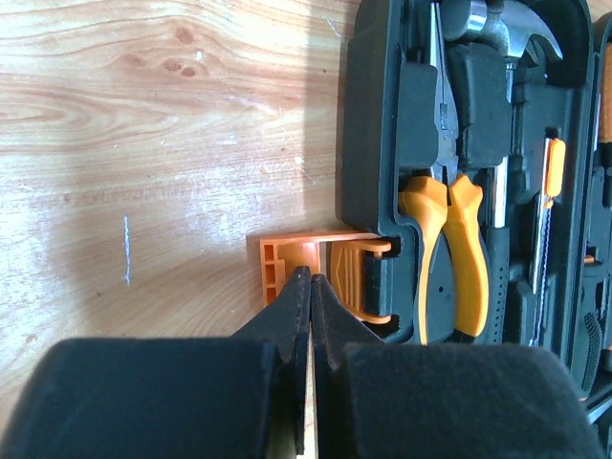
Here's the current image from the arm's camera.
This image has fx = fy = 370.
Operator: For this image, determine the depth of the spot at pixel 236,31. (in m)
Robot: 0.130 meters
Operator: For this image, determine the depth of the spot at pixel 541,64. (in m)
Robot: 0.186 meters
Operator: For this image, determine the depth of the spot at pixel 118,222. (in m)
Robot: 0.119 meters
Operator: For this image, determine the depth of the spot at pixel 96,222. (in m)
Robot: 0.116 meters
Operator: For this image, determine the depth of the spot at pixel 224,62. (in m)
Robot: 0.129 meters
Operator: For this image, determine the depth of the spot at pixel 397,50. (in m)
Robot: 0.131 meters
